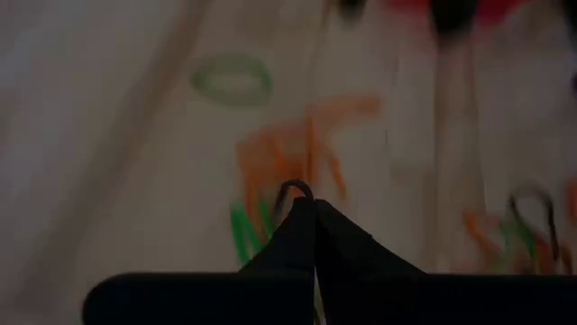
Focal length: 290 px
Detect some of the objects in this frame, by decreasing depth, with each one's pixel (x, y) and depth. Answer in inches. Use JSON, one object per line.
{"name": "green ring", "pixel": [227, 64], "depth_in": 11.0}
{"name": "black hook", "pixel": [545, 199], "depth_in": 10.7}
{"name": "green plastic piece", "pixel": [508, 231], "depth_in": 9.9}
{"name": "orange plastic toy", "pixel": [270, 156], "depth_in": 9.6}
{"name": "green plastic piece", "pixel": [242, 227], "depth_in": 8.5}

